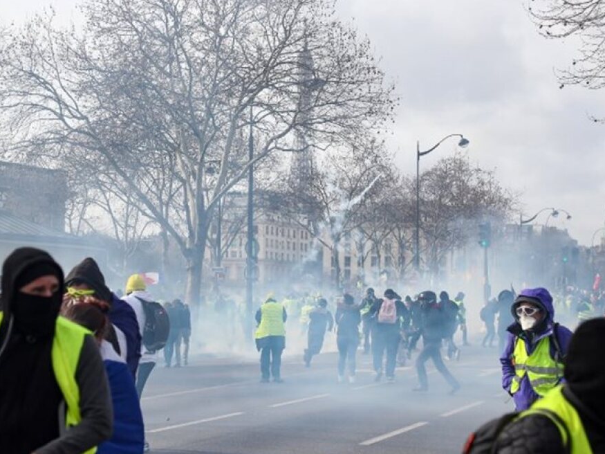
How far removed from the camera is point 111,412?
4251 millimetres

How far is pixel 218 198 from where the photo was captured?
40427 mm

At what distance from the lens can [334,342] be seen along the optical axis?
45246 millimetres

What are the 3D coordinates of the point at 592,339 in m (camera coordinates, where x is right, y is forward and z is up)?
(0.77, 3.31, -0.30)

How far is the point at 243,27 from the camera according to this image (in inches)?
1533

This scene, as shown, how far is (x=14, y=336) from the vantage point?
4089 mm

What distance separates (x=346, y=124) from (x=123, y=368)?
34.1 meters

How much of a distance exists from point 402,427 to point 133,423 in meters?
10.8

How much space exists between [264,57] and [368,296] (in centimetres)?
1374

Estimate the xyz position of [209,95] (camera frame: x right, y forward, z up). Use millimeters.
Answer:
(-2970, 39454, 4192)

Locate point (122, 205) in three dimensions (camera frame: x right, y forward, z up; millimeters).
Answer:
(-9895, 67899, 1157)

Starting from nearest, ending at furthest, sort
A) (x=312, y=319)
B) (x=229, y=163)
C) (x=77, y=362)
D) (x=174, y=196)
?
(x=77, y=362)
(x=312, y=319)
(x=229, y=163)
(x=174, y=196)

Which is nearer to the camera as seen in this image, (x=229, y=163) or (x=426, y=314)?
(x=426, y=314)

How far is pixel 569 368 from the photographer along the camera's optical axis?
339 cm

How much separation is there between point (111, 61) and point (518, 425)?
35.4 meters

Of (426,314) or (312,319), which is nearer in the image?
(426,314)

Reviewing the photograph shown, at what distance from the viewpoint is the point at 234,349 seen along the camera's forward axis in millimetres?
41560

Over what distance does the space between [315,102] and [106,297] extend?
32.4 meters

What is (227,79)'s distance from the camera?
39246 mm

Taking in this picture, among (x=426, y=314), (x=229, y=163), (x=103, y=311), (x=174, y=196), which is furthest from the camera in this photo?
(x=174, y=196)

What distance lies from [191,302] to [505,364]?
33787 millimetres

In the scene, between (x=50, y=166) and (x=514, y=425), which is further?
(x=50, y=166)

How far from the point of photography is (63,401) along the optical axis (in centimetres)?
415
